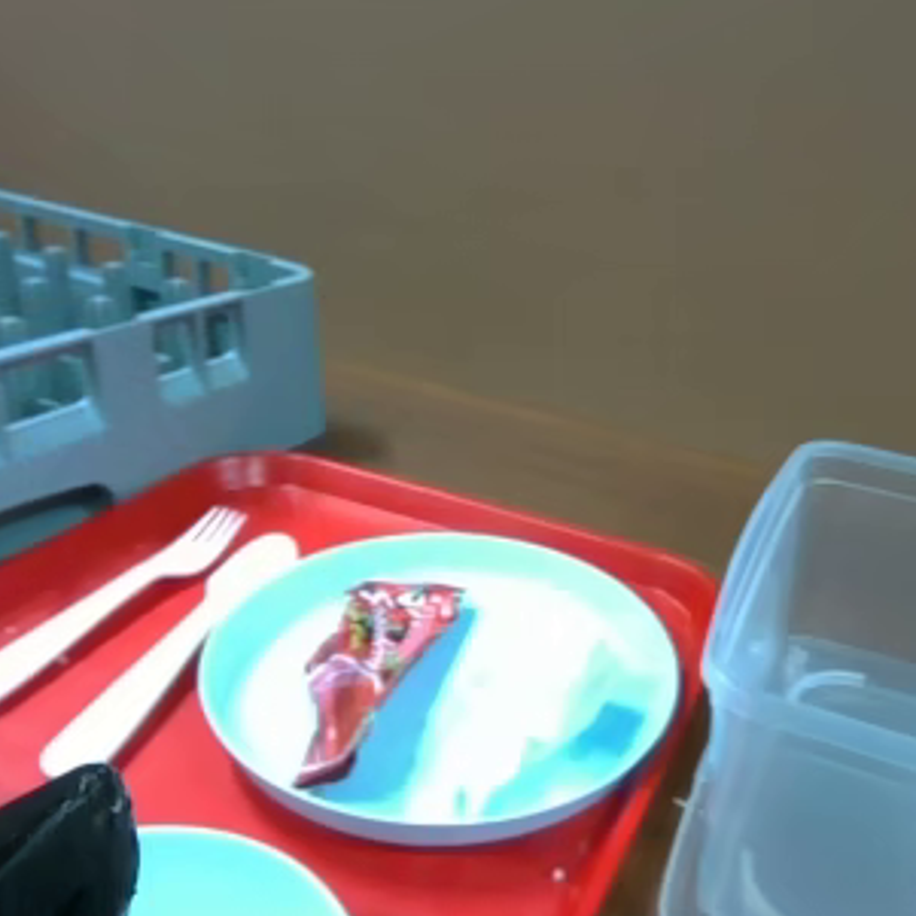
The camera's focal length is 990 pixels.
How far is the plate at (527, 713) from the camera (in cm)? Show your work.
True span ≈ 17.9 cm
Edges: (199, 689), (677, 689)
Span in pixels = 677 - 199 = 478 px
Depth = focal length × true span / span in pixels = 990 × 17.9 / 478 = 37.1 cm
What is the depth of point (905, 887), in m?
0.271
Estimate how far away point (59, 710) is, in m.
0.364
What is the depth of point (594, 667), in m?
0.417
